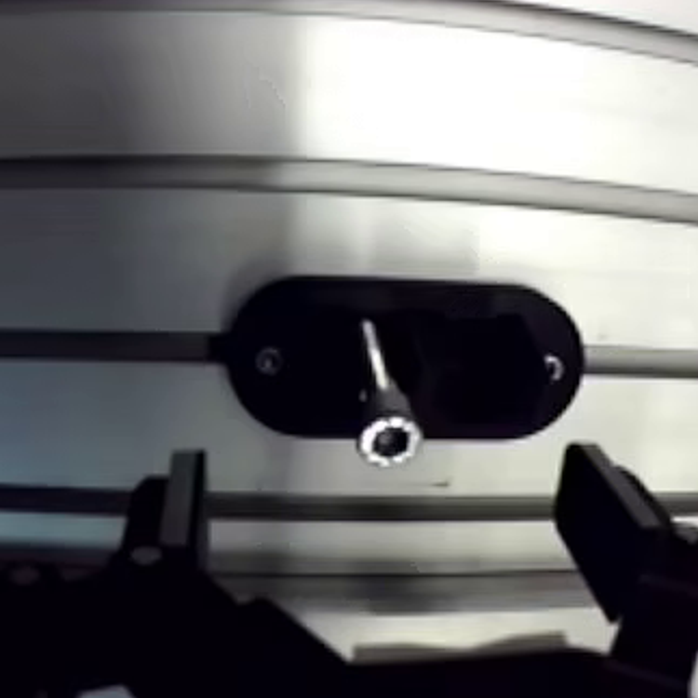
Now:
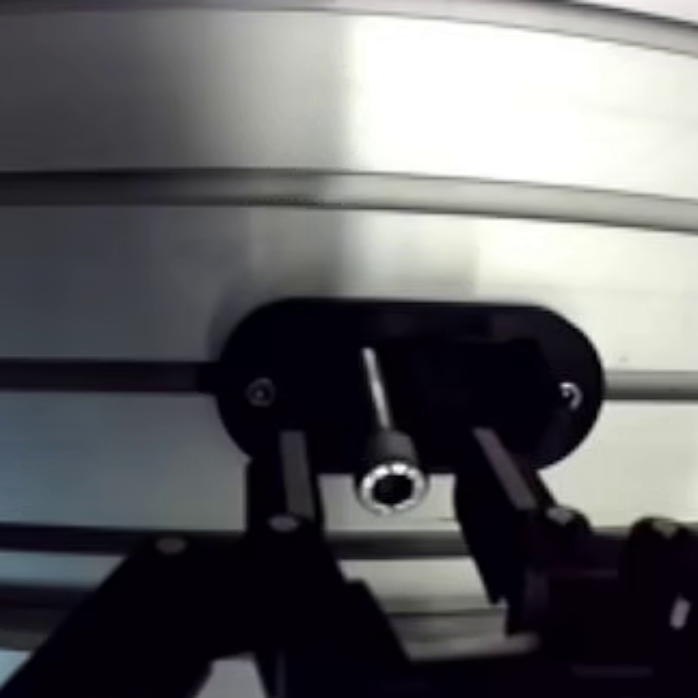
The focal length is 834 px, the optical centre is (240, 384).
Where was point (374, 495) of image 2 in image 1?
[374, 448]
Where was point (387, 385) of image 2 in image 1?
[385, 354]
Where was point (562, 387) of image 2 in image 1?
[546, 361]
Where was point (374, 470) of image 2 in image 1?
[374, 423]
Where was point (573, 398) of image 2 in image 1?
[555, 371]
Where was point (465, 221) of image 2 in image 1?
[454, 206]
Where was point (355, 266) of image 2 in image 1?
[356, 248]
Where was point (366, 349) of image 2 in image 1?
[365, 321]
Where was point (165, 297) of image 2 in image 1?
[177, 272]
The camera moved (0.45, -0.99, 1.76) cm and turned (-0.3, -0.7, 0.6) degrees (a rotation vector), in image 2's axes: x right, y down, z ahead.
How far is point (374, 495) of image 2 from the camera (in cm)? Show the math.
Same point in image 1: (374, 448)
Lens distortion: small
With the camera's turn undone = (374, 448) rotated by (0.3, 0.7, -0.6) degrees = (385, 442)
Shift in y = 442 - 495 = -53 px
Pixels from centre = 442 - 384 = 58 px
Depth = (focal length * move down - pixels from centre * move ahead) / shift = (834 * (-0.99) - 58 * 1.76) / (-53) = (-825.66 - 102.08) / (-53) = -927.74 / (-53) = 17.5 cm
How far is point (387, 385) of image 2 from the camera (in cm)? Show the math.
Same point in image 1: (385, 354)
Lens distortion: small
With the camera's turn undone = (385, 354) rotated by (0.3, 0.7, -0.6) degrees = (395, 348)
Shift in y = 348 - 385 = -37 px
Pixels from centre = 348 - 384 = -36 px
Depth = (focal length * move down - pixels from centre * move ahead) / shift = (834 * (-0.99) - (-36) * 1.76) / (-37) = (-825.66 - (-63.36)) / (-37) = -762.3 / (-37) = 20.6 cm
